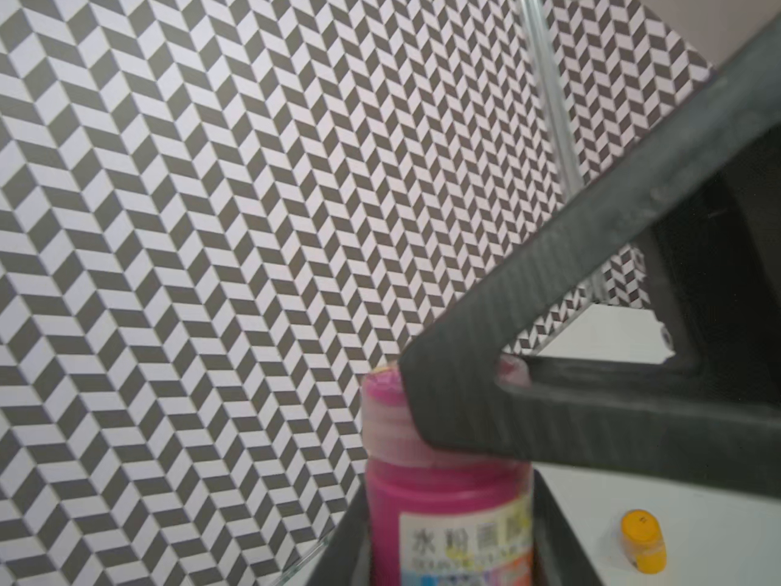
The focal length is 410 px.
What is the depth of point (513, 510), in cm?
6.9
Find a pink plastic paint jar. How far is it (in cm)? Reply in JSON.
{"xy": [447, 501], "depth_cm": 6.6}
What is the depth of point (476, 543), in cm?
6.6
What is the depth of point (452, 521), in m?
0.066
